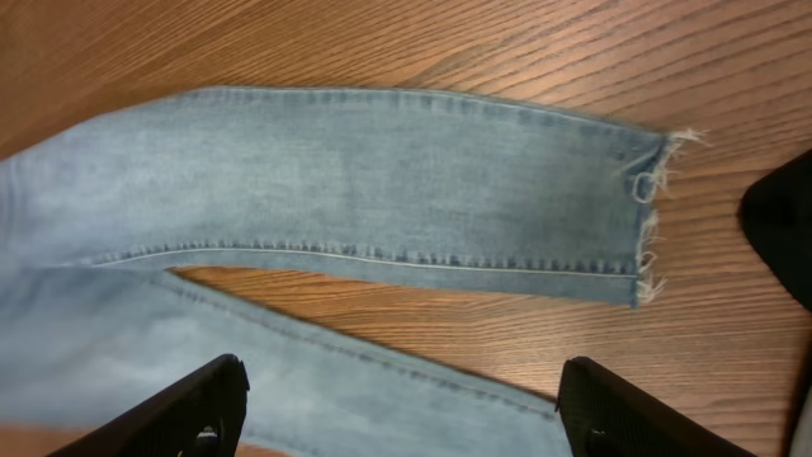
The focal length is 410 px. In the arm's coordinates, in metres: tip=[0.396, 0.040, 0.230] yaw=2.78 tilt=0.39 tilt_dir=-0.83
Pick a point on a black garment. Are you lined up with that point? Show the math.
Black garment: pixel (777, 202)
Going straight down, the gripper lands at: (511, 197)
Error right in the picture ~ 0.157 m
Error up in the picture ~ 0.010 m
Picture right, in the arm's axes = (cos(yaw), sin(yaw)) = (cos(2.78), sin(2.78)) = (-0.935, 0.354)
Picture up, in the arm's axes = (-sin(yaw), cos(yaw)) = (-0.354, -0.935)
Move = error right * picture right + error up * picture up = 0.157 * (-0.935, 0.354) + 0.010 * (-0.354, -0.935) = (-0.150, 0.046) m
Goal = tip + move = (0.396, 0.040) + (-0.150, 0.046) = (0.246, 0.086) m
Distance to move = sqrt((-0.150)**2 + 0.046**2) = 0.157 m
Lined up (within 0.02 m)? 0.157 >= 0.02, so no
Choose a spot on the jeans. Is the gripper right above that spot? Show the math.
Jeans: pixel (419, 188)
Going straight down, the gripper lands at: (511, 197)
Error right in the picture ~ -0.073 m
Error up in the picture ~ 0.002 m
Picture right, in the arm's axes = (cos(yaw), sin(yaw)) = (cos(2.78), sin(2.78)) = (-0.935, 0.354)
Picture up, in the arm's axes = (-sin(yaw), cos(yaw)) = (-0.354, -0.935)
Move = error right * picture right + error up * picture up = -0.073 * (-0.935, 0.354) + 0.002 * (-0.354, -0.935) = (0.068, -0.028) m
Goal = tip + move = (0.396, 0.040) + (0.068, -0.028) = (0.464, 0.012) m
Distance to move = sqrt(0.068**2 + (-0.028)**2) = 0.074 m
Lined up (within 0.02 m)? 0.074 >= 0.02, so no
